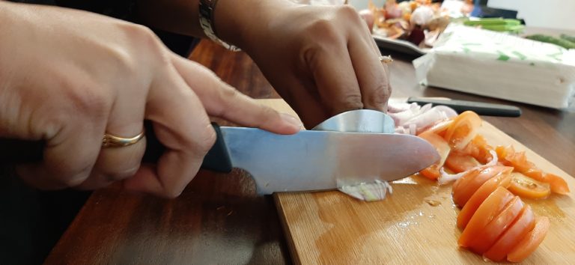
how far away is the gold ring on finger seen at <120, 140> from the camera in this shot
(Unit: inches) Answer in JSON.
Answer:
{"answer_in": 10.5}
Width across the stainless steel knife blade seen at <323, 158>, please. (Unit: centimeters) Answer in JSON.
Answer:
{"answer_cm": 4.0}
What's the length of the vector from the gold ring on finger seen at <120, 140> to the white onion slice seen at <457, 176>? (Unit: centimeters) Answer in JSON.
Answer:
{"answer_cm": 25.5}
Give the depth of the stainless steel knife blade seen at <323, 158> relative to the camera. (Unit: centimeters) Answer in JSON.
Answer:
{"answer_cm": 37.7}
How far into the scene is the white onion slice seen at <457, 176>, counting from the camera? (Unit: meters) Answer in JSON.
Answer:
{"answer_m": 0.412}
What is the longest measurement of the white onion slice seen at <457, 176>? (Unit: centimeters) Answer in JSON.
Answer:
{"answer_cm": 4.8}
